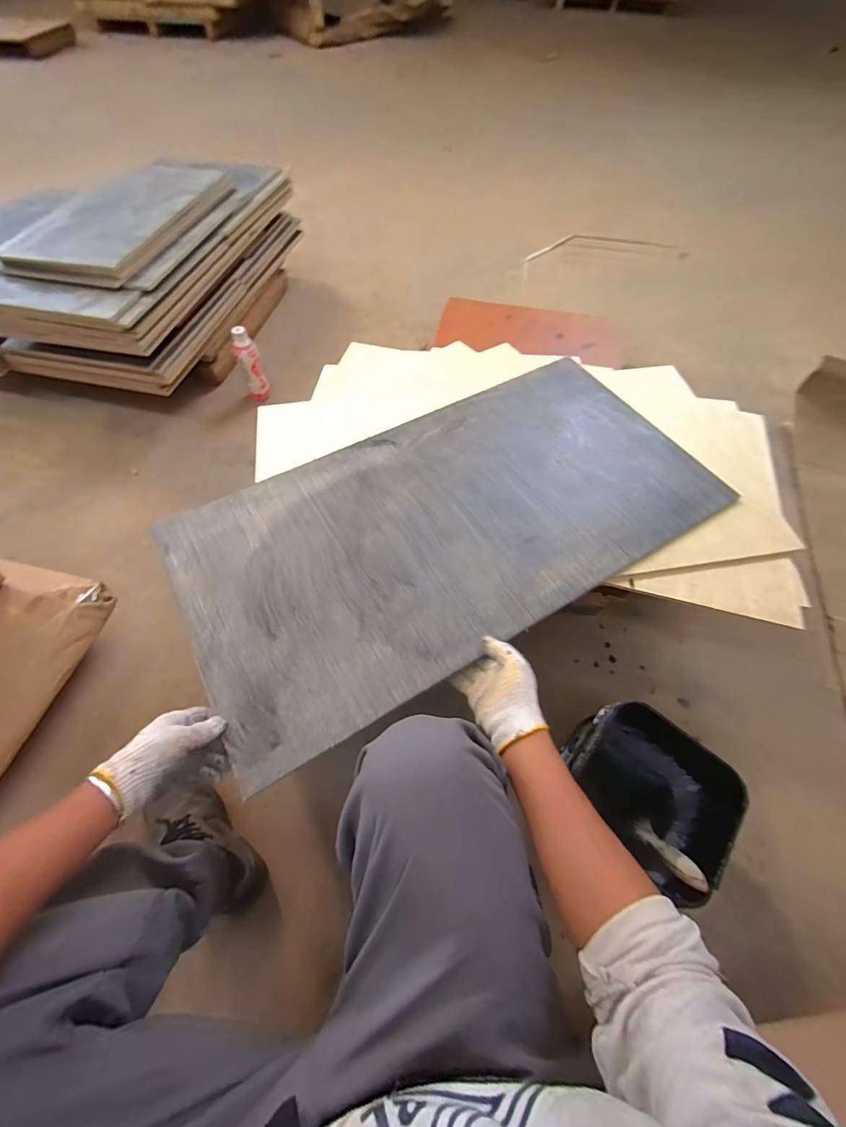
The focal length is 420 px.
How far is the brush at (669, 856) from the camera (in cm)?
60.7
